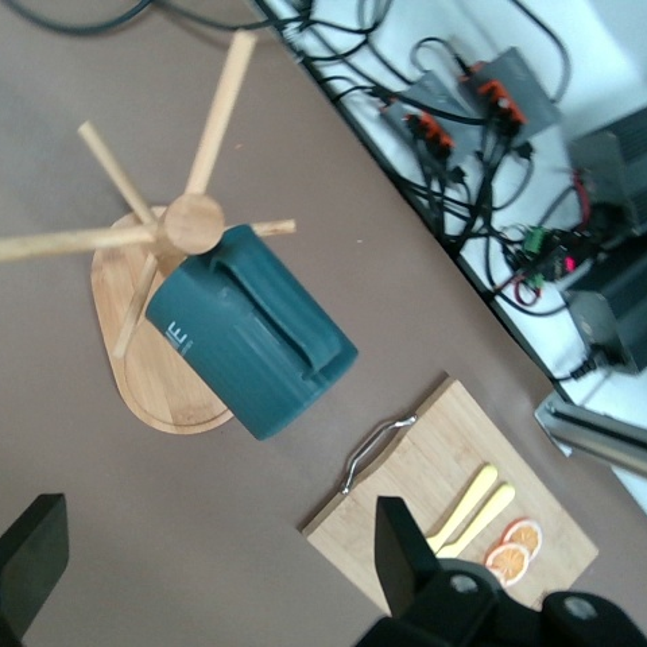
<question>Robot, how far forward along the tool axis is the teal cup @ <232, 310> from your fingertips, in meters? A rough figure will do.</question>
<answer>about 0.10 m</answer>
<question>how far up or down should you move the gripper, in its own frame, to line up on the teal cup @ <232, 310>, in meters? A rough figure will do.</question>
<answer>up by 0.06 m</answer>
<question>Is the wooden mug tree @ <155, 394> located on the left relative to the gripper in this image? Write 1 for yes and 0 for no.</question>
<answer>1</answer>
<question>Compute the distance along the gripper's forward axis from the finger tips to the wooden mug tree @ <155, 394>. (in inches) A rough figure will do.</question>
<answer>about 13 in</answer>
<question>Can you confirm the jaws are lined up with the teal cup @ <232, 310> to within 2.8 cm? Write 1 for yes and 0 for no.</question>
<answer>0</answer>
